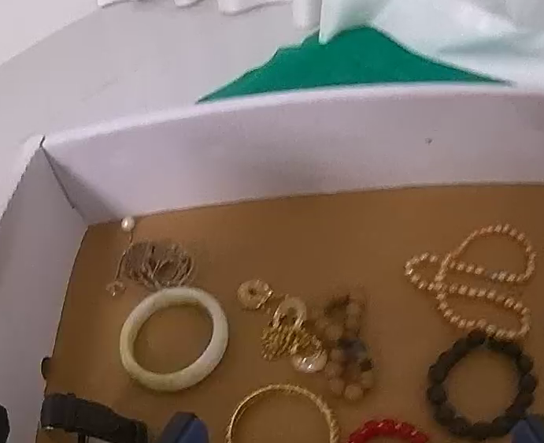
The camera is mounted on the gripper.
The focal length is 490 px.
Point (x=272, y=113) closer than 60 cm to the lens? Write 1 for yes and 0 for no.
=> 1
